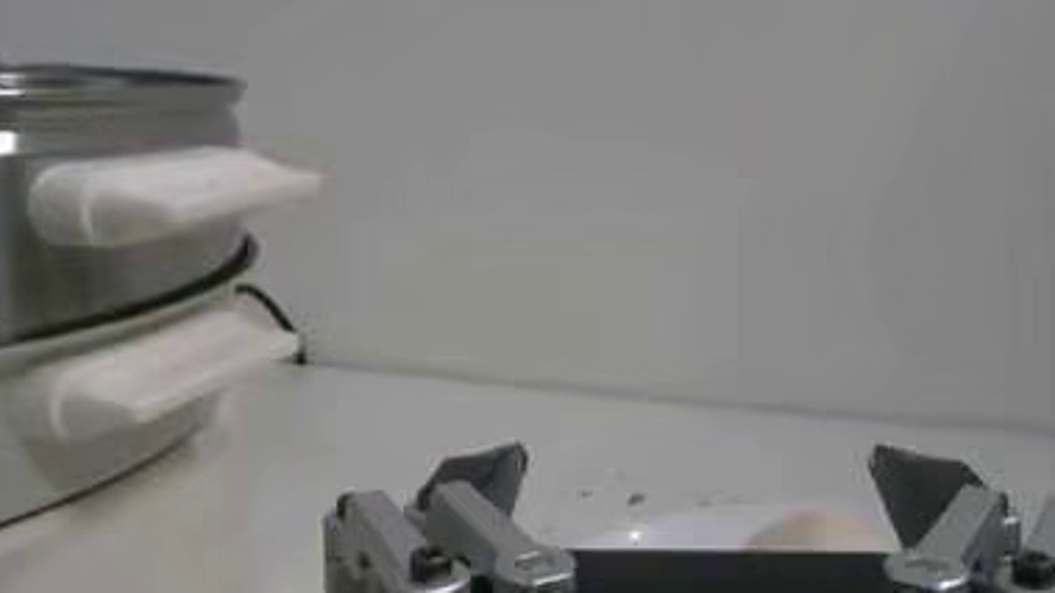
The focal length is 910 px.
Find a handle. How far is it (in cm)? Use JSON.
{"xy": [126, 201], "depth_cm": 25.9}
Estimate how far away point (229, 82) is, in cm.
34.9
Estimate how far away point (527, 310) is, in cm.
64.9
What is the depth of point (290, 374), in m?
0.667
